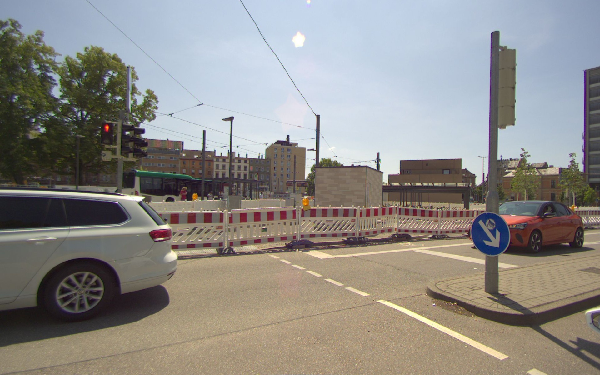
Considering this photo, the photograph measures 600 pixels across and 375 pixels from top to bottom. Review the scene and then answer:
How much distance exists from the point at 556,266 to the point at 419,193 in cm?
3637

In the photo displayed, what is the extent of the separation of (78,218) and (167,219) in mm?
955

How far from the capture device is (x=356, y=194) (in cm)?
1500

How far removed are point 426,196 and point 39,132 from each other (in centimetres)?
5102

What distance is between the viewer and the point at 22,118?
3419 cm

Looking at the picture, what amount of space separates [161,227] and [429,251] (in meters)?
6.87

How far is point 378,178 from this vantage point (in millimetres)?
17790

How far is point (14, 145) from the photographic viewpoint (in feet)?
114

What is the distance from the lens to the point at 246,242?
28.0 feet

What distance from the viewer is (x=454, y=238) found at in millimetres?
11166

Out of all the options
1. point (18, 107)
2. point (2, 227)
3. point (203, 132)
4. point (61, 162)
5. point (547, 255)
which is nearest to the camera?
point (2, 227)

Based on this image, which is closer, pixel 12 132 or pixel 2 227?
pixel 2 227

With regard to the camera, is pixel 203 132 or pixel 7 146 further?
pixel 7 146

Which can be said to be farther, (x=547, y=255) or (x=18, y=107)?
(x=18, y=107)

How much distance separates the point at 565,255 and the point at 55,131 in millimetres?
45800

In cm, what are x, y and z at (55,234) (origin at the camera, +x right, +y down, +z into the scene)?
(-272, 47, 339)

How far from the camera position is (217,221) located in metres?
8.10

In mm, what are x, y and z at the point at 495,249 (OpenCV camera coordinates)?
(2668, 788, 4250)

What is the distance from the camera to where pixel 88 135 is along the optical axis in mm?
43314

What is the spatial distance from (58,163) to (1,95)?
11.1 metres

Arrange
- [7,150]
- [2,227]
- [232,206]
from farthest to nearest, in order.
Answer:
[7,150]
[232,206]
[2,227]

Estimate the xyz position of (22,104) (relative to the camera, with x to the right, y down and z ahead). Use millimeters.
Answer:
(-29659, -8687, 32640)

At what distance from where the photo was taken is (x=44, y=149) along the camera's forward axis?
111ft
